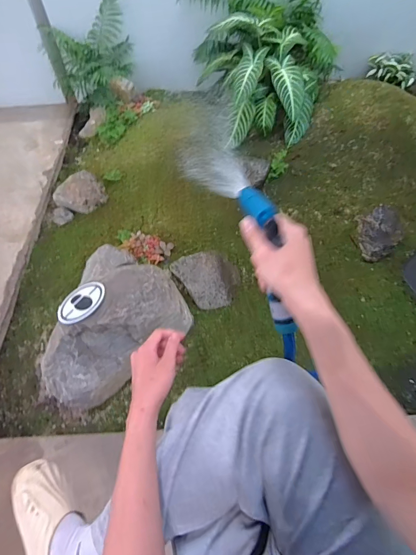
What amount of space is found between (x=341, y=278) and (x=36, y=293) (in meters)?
1.204

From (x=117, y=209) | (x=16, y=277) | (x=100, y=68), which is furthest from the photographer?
(x=100, y=68)

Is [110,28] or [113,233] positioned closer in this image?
[113,233]

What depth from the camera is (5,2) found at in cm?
170.2

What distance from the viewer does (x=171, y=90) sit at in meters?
1.941

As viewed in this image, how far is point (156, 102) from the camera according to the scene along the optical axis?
1.903 metres

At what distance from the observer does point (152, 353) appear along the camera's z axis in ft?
1.817

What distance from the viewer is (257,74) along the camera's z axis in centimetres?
150.6

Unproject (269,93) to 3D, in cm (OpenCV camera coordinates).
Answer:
(28.2, -84.0, 157.1)

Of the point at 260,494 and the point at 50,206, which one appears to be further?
the point at 50,206

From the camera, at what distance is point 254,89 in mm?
1524

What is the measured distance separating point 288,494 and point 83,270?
119.4cm

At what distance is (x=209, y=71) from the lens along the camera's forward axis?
1.706 meters

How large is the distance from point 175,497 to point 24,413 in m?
0.890

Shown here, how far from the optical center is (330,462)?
0.441 metres

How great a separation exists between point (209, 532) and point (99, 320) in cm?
77.0

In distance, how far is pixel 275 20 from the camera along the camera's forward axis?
157.5 cm

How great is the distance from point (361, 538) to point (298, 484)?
0.330ft

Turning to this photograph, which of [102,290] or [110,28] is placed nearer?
[102,290]

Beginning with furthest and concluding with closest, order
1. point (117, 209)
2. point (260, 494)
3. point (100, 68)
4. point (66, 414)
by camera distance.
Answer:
point (100, 68) > point (117, 209) > point (66, 414) > point (260, 494)

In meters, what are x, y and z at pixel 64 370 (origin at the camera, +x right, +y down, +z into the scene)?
(-0.463, 0.299, 1.110)

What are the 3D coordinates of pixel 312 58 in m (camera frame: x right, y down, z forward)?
(0.513, -1.074, 1.690)

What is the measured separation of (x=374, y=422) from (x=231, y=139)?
1470 mm
